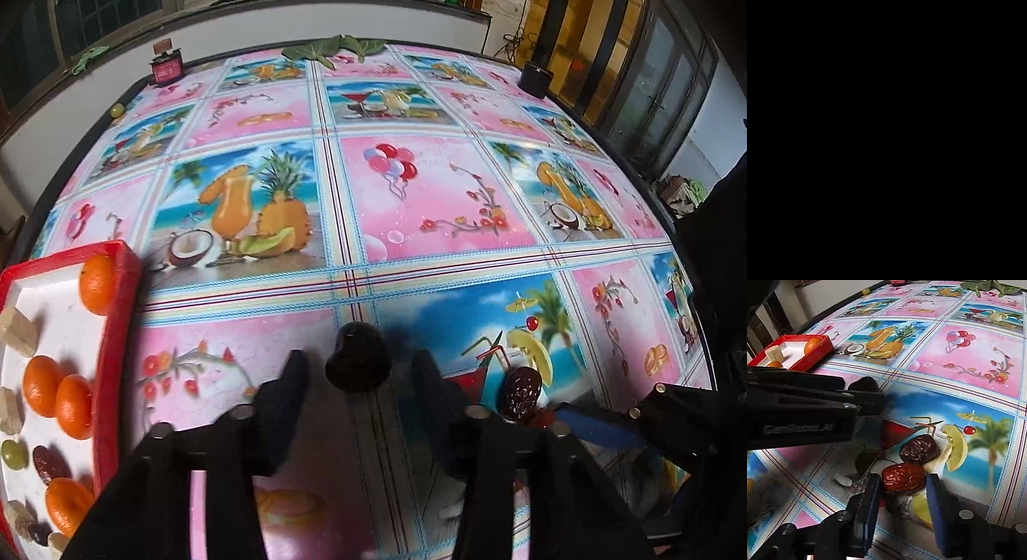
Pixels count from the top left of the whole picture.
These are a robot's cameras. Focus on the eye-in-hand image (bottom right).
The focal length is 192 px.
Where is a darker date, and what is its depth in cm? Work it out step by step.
Pixel: (918, 448)
Endpoints: (901, 459), (936, 442)
Size in pixels = sqrt((936 - 901)^2 + (459 - 442)^2) = 39 px
Actual size ≈ 2.8 cm
Distance from the camera = focal length * actual size / size in pixels = 192 * 2.8 / 39 = 13.8 cm
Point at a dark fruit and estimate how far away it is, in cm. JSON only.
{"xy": [863, 383], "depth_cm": 17.4}
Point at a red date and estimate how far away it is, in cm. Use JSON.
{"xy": [904, 482], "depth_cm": 12.0}
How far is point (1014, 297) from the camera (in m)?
0.345
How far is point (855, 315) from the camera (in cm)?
36.7
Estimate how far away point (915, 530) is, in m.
0.113
